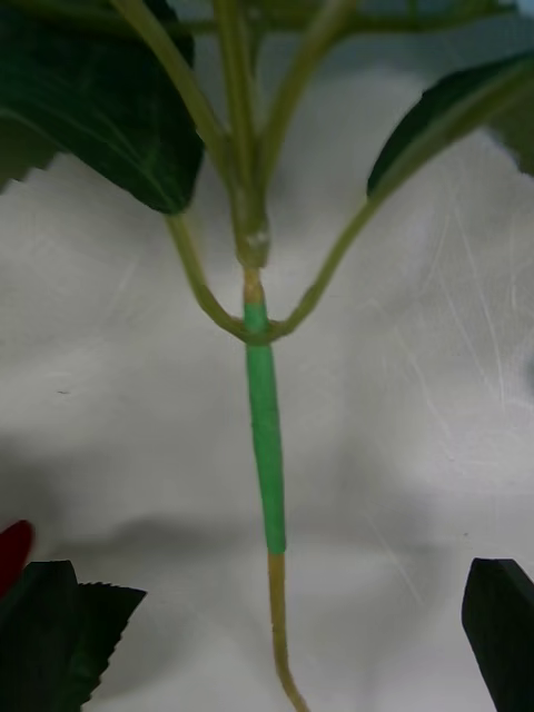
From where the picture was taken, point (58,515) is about 5 inches away.
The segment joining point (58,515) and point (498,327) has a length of 5 inches.
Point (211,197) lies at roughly 4 inches from the camera.
